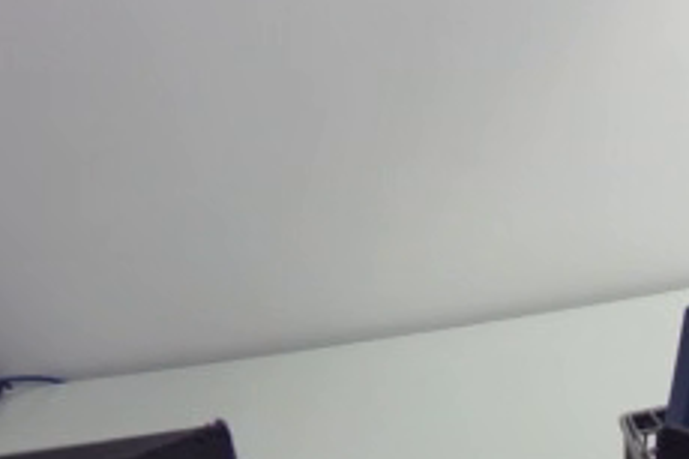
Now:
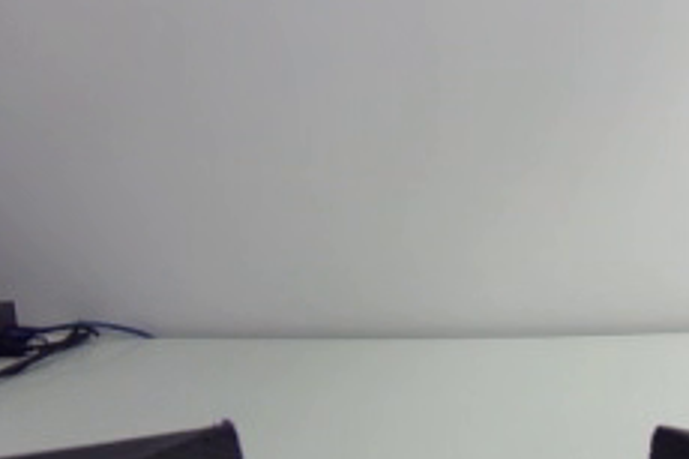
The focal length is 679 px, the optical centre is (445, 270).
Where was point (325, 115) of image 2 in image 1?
[201, 133]
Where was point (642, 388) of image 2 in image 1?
[559, 384]
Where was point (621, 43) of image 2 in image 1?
[505, 18]
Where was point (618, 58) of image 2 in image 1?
[503, 34]
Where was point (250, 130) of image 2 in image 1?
[127, 158]
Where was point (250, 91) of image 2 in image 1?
[121, 118]
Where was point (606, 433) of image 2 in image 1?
[525, 447]
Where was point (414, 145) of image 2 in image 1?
[298, 152]
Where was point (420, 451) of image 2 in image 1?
out of view
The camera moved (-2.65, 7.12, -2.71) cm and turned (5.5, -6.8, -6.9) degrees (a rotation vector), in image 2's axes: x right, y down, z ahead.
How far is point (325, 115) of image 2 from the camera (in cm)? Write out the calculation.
Match in image 1: (201, 133)
Lens distortion: too large to triangulate
Depth by eye ~ 75.3 cm
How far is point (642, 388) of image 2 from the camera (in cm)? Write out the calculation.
Match in image 1: (559, 384)
Lens distortion: too large to triangulate
Depth by eye ~ 63.6 cm
